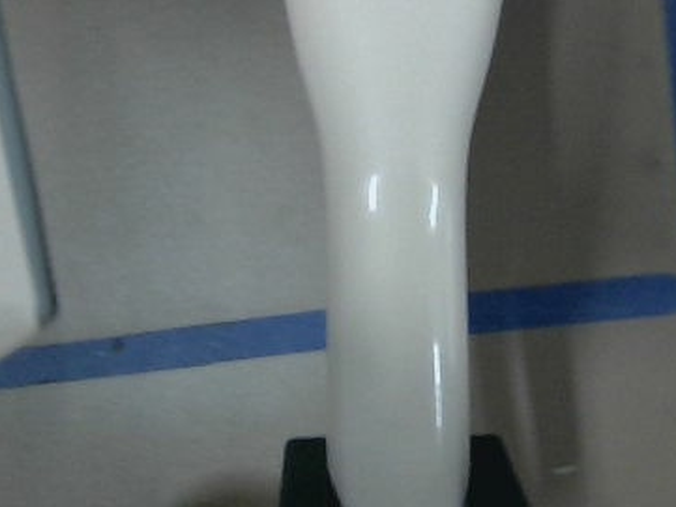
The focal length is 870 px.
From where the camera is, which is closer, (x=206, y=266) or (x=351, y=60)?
(x=351, y=60)

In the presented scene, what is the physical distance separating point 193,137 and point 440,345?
3.50 inches

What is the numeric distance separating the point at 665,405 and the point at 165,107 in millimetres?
133

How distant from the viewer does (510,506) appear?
0.443ft

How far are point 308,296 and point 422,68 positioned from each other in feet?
0.287

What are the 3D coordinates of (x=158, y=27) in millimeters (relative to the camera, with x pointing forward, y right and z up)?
(190, -40, 51)

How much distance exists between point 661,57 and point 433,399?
0.313 ft

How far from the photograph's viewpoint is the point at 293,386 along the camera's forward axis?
0.694 feet

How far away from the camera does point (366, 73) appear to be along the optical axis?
12.8 centimetres

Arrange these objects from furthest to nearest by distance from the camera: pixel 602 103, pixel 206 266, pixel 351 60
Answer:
pixel 206 266
pixel 602 103
pixel 351 60

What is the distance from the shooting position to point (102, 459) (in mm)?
223

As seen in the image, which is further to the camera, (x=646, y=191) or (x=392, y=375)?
(x=646, y=191)

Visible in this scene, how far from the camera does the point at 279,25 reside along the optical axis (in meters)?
0.187

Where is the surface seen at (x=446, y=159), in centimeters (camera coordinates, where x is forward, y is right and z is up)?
(13.1, 1.7, 1.4)

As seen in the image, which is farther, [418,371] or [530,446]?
[530,446]

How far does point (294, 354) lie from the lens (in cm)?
20.9

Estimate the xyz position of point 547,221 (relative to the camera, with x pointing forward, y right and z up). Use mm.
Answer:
(193, 47, 7)

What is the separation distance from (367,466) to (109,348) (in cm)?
9.9

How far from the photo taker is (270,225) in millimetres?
200

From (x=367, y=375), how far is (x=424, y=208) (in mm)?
27

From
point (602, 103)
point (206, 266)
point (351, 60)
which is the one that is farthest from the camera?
point (206, 266)

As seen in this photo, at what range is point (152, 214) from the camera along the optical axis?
203mm

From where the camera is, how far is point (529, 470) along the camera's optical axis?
211 millimetres
